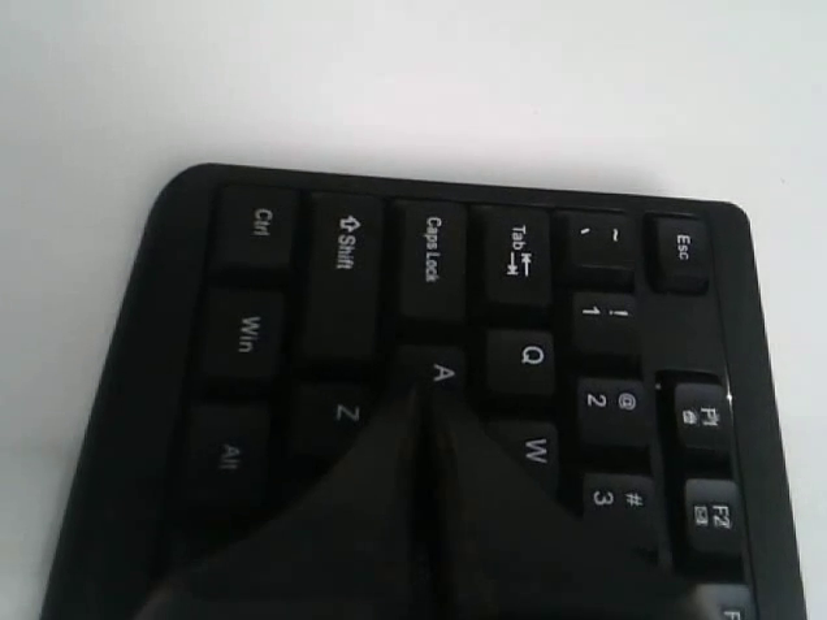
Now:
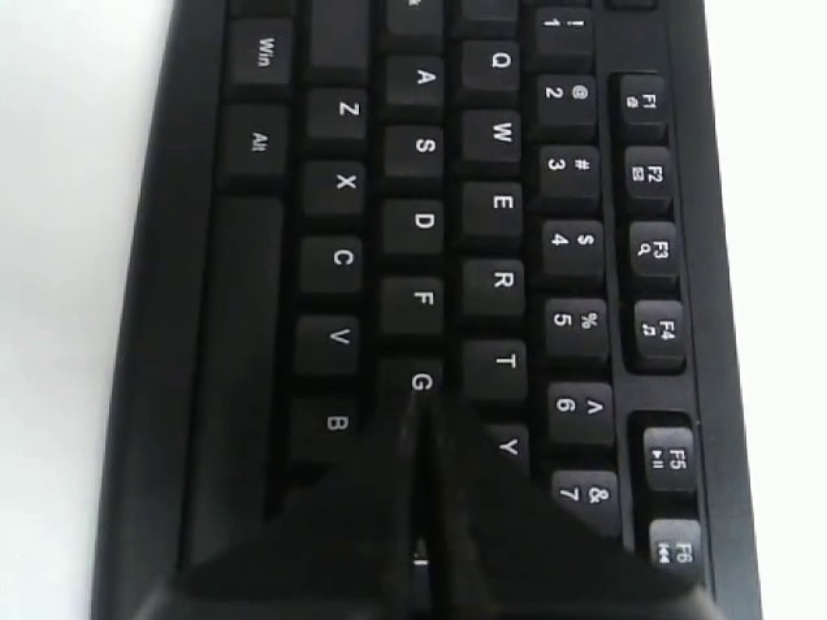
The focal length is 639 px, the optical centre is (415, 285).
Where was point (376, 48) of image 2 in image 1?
[383, 331]
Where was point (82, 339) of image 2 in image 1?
out of view
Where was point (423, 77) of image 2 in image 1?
[439, 373]
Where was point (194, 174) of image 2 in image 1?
[142, 494]
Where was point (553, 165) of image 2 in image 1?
[598, 499]
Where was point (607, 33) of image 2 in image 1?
[653, 322]
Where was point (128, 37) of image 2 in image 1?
[77, 282]
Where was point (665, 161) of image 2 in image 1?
[731, 497]
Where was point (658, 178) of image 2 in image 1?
[725, 520]
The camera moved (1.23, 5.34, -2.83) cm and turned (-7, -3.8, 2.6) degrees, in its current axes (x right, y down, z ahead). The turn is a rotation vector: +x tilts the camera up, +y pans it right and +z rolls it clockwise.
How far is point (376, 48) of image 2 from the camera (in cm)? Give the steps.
Match in image 1: (383, 331)
Lens distortion: small
With the camera's turn undone = (383, 331) rotated by (7, 3.8, -2.6) degrees = (426, 253)
Parallax in y = 253 - 48 = 205 px
Pixels from centre = 253 - 285 = -32 px
Depth = (focal length × move down - pixels from centre × move ahead) / parallax = (639 × 5.34 - (-32) × (-2.83)) / 205 = (3412.26 - 90.56) / 205 = 3321.7 / 205 = 16.2 cm
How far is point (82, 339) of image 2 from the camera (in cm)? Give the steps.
Match in image 1: out of view, so can't triangulate
Depth ≈ 16.2 cm
